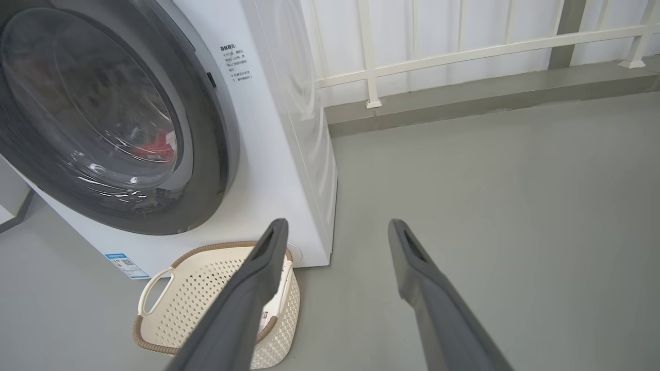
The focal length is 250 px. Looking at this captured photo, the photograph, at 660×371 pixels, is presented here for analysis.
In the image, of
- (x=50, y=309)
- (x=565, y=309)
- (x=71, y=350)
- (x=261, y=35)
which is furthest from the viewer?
(x=50, y=309)

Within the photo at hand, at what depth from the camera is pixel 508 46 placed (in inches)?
44.30

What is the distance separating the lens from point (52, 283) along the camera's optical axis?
2.851ft

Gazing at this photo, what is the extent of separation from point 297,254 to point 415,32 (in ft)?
3.911

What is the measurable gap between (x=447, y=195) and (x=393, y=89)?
0.871m

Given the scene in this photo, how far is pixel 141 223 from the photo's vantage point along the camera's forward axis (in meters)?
0.518

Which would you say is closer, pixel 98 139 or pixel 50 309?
pixel 98 139

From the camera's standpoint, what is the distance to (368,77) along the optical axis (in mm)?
1254

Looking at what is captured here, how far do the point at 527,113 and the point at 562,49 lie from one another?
49.4cm

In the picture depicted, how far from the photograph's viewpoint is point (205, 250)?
1.993 ft

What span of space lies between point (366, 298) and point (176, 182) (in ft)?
1.509

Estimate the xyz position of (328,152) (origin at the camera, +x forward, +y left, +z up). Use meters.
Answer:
(0.825, 0.004, 0.176)

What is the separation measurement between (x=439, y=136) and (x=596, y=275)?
74.9 cm

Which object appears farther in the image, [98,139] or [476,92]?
[476,92]

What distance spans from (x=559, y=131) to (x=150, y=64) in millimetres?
1271

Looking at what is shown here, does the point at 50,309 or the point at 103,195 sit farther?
the point at 50,309

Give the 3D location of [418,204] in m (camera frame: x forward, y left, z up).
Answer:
(0.789, -0.278, 0.007)

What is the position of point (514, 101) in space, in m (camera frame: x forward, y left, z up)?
(1.116, -0.836, 0.477)

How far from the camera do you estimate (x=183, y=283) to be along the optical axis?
596 mm

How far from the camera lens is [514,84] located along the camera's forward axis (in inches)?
46.56

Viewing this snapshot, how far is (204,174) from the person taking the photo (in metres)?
0.424

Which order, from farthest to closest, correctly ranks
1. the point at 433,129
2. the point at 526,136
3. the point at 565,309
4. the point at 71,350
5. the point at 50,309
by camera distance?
the point at 433,129 > the point at 526,136 > the point at 50,309 > the point at 71,350 > the point at 565,309

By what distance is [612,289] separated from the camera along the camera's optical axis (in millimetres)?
471
